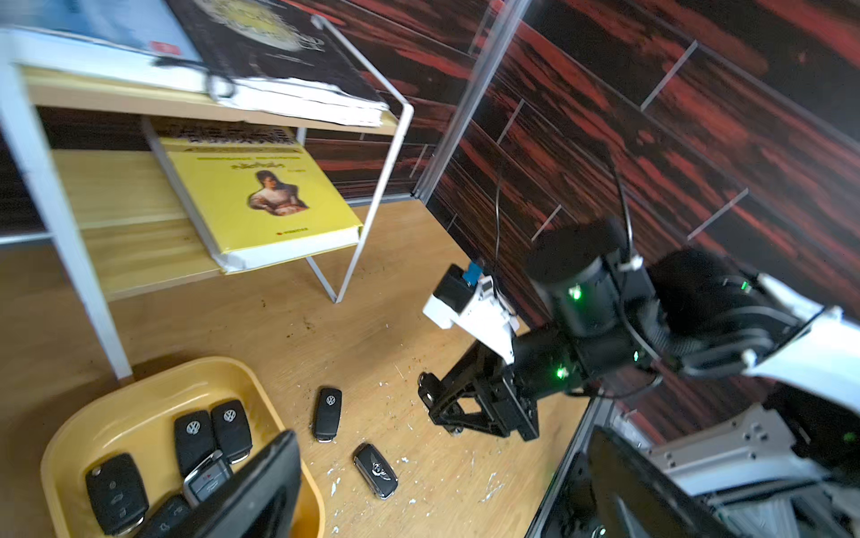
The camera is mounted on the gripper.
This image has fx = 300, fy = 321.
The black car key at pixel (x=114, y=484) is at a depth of 29.7cm.
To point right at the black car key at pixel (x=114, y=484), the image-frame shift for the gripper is down.
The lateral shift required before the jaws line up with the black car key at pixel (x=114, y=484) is 32.2cm to the left.
